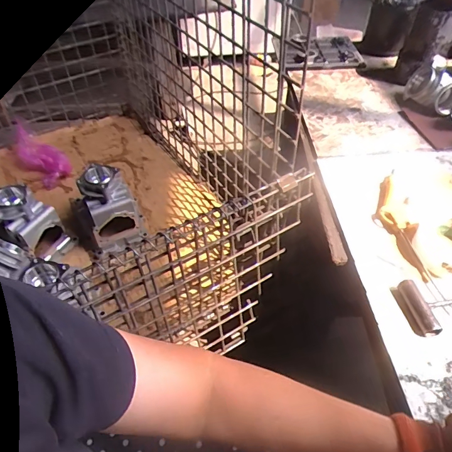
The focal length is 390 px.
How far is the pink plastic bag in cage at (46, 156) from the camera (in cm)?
122.2
